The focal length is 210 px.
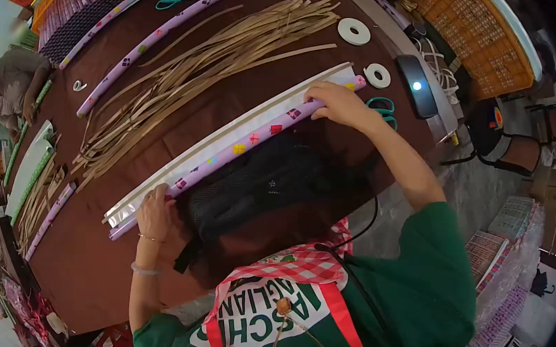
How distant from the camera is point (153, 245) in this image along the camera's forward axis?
0.338m

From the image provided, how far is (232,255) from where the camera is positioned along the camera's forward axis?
416 millimetres

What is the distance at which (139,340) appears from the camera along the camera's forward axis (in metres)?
0.230

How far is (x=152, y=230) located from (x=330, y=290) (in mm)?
323

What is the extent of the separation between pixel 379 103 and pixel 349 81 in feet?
0.281

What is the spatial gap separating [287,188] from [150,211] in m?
0.266

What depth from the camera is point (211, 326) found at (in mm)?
203

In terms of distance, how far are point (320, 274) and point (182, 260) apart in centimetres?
30.7

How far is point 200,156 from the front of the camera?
425 mm

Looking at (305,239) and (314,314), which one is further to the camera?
(305,239)

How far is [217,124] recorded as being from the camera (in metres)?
0.424

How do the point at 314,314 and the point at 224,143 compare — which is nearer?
the point at 314,314

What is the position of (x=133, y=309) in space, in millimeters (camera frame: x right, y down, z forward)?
(-265, 252, 268)

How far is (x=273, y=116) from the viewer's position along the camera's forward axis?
1.362 ft

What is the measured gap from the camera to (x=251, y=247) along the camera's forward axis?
1.374 ft

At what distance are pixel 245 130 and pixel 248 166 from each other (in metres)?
0.077

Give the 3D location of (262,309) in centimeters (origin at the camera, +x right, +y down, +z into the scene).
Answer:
(-1.8, 17.8, 23.9)

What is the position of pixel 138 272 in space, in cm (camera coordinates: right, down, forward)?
(-25.9, 18.4, 30.3)

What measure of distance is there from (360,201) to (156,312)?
48.3 centimetres

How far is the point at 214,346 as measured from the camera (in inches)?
6.77
